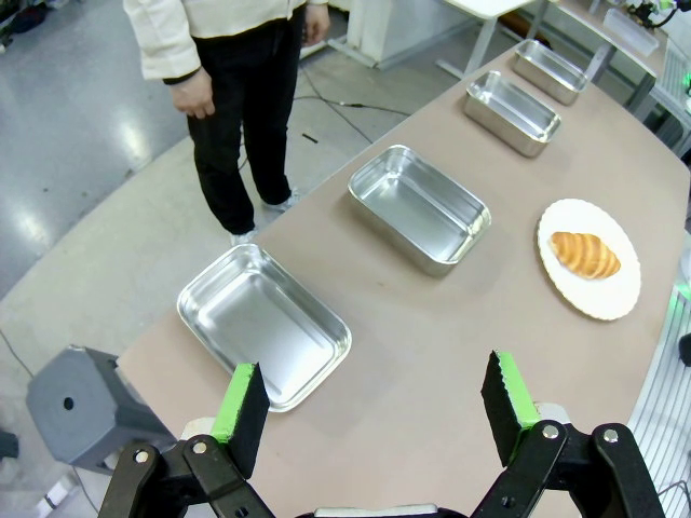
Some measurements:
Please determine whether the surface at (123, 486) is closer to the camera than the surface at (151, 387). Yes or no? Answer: Yes
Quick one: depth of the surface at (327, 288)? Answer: It's roughly 508 mm from the lens.
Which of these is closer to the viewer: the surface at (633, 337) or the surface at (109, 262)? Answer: Should be the surface at (633, 337).
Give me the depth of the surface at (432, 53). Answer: Looks like 2273 mm.
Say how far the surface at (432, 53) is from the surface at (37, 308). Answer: Close to 2650 mm.
